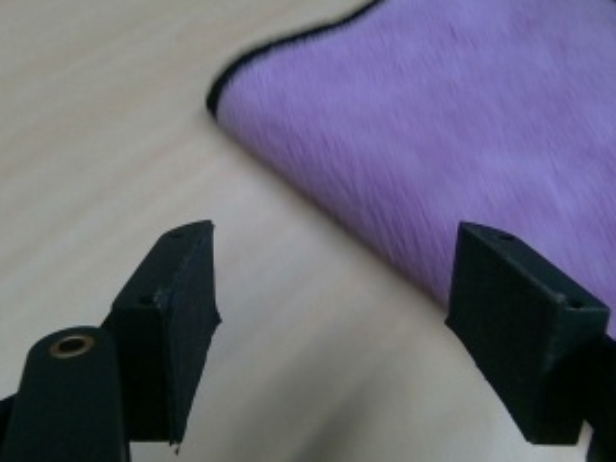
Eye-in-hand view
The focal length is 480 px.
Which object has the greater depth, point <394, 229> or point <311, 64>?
point <311, 64>
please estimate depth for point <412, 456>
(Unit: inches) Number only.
5.0
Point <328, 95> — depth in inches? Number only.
7.0
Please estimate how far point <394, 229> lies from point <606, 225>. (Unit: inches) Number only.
2.8
